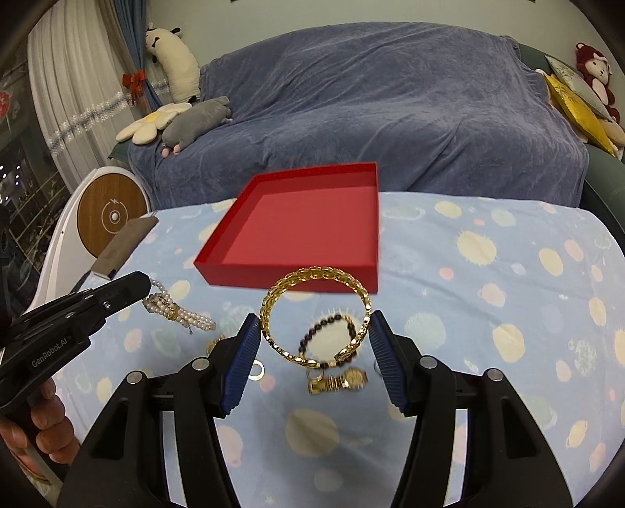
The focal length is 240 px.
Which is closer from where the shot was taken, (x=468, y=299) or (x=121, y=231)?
(x=468, y=299)

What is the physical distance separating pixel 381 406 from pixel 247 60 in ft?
5.611

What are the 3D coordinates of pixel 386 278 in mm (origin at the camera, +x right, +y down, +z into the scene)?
(90, 29, 281)

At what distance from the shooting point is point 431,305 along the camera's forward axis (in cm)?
24.2

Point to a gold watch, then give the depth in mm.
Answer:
(340, 381), 205 mm

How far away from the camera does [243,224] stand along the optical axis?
16.75 inches

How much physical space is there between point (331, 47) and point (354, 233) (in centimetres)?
116.8

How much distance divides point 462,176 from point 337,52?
871mm

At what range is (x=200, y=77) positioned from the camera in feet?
4.133

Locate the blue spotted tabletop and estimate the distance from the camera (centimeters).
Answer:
[508,273], 23.8 centimeters

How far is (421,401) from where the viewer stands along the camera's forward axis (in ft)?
0.201

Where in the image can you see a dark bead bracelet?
(328, 331)

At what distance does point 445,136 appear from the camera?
651mm

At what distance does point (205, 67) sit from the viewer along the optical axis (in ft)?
3.941

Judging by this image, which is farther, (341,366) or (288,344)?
(288,344)

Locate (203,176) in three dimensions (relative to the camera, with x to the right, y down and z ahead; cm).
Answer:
(-49.1, -35.1, 96.7)

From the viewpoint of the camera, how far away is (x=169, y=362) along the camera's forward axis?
0.250 meters

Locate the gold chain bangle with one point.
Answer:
(314, 313)

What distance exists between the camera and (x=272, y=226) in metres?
0.407

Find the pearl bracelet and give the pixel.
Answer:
[177,310]

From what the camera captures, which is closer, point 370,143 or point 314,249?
point 314,249

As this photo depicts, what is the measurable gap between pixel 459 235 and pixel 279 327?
0.279m
